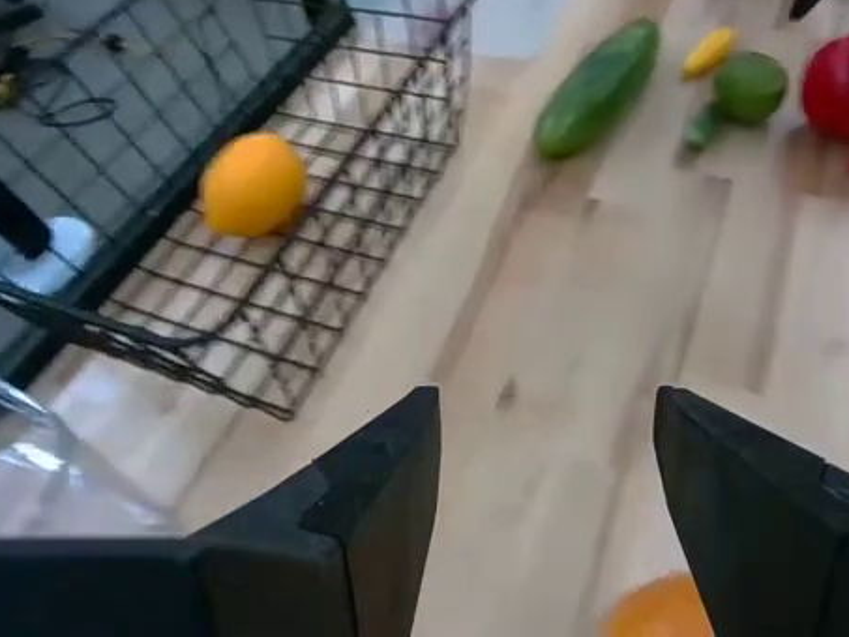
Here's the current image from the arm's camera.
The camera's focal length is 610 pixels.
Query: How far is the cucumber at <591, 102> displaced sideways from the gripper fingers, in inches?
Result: Something like 2.2 in to the right.
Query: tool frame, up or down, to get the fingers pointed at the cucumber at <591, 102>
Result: It's up.
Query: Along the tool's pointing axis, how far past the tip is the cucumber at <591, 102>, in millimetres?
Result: Roughly 349 mm.
